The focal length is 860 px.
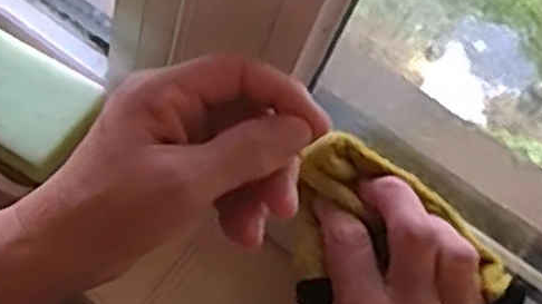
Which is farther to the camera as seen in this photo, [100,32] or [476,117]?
[476,117]

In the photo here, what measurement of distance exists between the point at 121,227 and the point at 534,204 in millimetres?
403

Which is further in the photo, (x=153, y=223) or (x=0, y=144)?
(x=0, y=144)

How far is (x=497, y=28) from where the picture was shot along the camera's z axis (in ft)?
2.19

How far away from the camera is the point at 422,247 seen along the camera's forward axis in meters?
0.43

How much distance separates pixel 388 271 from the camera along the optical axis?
17.48 inches

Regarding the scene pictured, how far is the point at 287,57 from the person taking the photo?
15.83 inches

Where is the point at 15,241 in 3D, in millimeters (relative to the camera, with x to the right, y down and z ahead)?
(-105, 37, 345)

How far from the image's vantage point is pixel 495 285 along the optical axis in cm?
45.6

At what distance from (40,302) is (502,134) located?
426mm

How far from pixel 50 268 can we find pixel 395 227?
0.17 m

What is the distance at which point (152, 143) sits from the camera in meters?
0.34

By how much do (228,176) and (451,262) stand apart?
138 mm

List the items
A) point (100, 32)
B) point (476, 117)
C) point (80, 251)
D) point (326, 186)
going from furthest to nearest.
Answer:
1. point (476, 117)
2. point (100, 32)
3. point (326, 186)
4. point (80, 251)

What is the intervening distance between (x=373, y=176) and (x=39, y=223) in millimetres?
187

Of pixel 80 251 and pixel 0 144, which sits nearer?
pixel 80 251

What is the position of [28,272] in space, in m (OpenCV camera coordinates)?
(-0.099, 0.049, 0.344)

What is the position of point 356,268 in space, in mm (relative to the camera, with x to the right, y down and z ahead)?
(40, 57, 439)

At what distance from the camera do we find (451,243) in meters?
0.43

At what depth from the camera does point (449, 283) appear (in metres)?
0.43

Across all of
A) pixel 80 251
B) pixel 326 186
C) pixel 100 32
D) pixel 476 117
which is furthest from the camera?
pixel 476 117

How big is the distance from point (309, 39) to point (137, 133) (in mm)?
99

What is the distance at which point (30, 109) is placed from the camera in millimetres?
497
